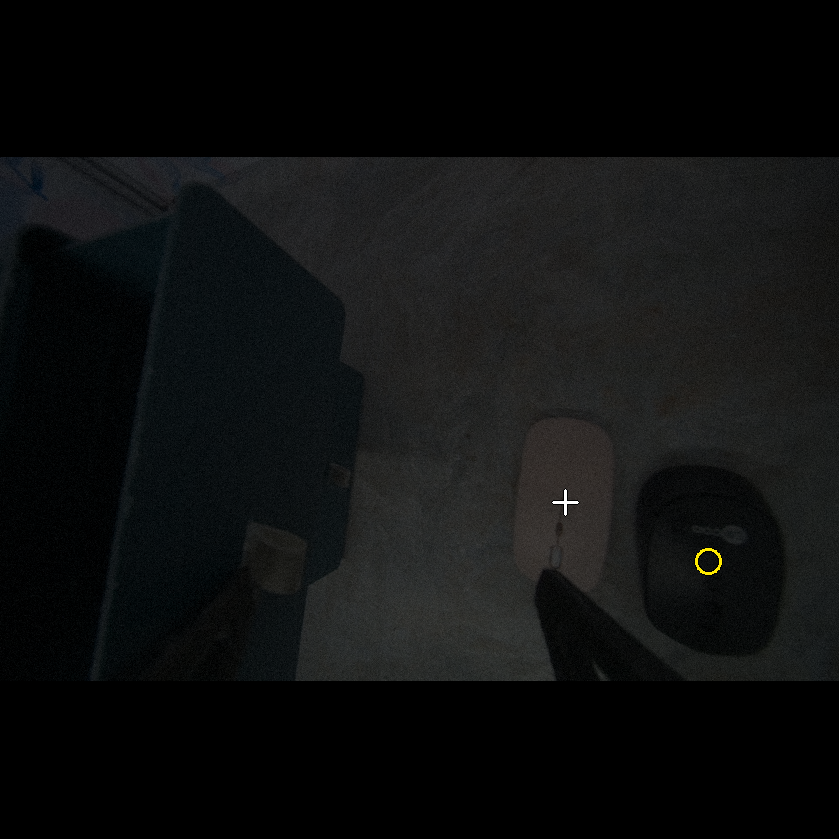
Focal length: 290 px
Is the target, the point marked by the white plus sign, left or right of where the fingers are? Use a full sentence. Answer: The side of the gripper that the point marked by the white plus sign is on is the right.
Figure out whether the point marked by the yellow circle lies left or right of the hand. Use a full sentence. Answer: For alignment with the point marked by the yellow circle, the direction of travel is right.
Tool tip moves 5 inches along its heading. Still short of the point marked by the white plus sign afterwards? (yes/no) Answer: No.
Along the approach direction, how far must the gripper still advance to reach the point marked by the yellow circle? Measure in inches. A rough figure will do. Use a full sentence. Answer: The fingertips would draw even with the point marked by the yellow circle after a forward move of 2 inches.
